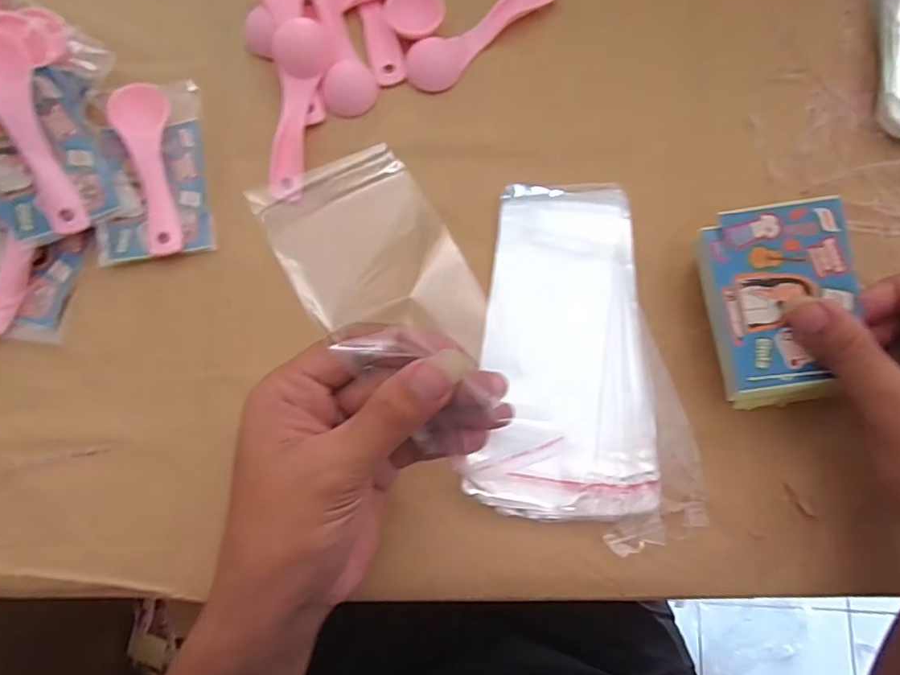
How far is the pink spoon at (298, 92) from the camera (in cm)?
33.7
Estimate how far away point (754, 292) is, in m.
0.28
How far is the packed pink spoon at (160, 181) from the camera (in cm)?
33.5
